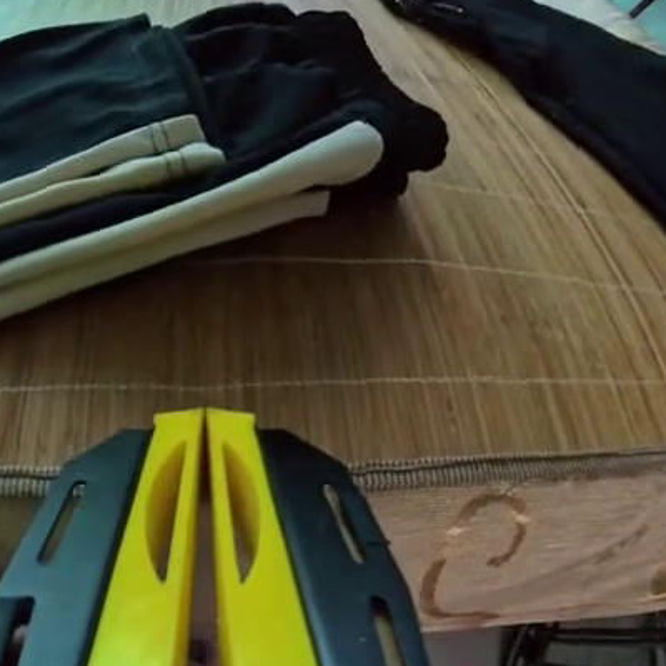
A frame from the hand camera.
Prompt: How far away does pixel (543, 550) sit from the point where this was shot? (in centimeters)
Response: Its depth is about 25.6cm.

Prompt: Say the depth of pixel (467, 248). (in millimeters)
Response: That's 332mm.

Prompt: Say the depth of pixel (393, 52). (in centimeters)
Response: 52.5cm from the camera.

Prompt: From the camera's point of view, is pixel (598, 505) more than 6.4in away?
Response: yep

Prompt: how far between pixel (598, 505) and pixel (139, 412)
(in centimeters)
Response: The distance is about 27.7cm.

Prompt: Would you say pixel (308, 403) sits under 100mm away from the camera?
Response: nope

